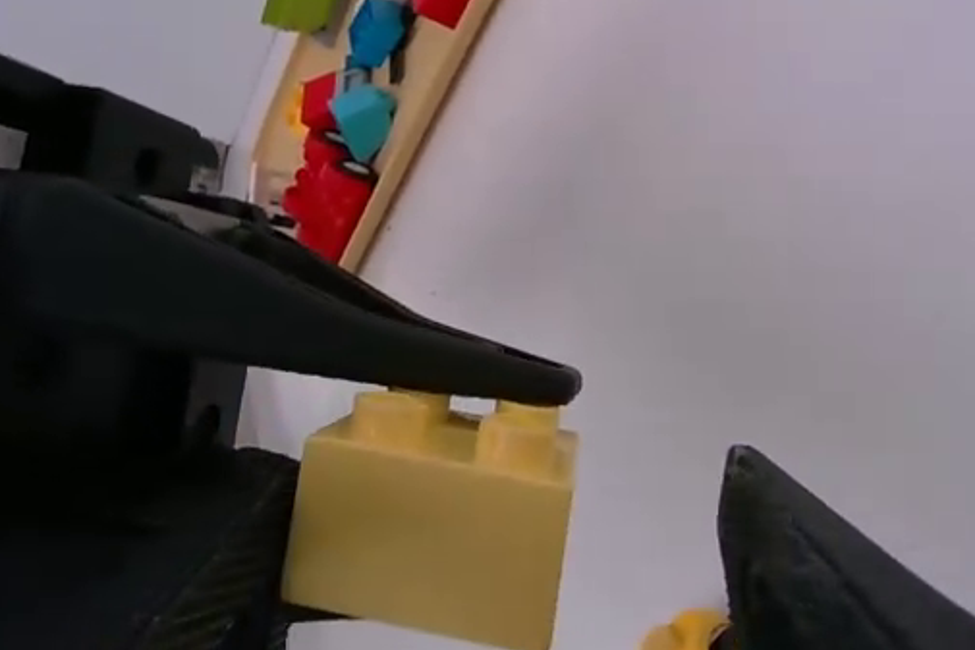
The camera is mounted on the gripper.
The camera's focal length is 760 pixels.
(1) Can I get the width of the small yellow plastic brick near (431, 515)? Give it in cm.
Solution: ~3.2 centimetres.
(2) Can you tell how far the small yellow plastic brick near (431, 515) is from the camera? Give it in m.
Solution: ~0.089 metres.
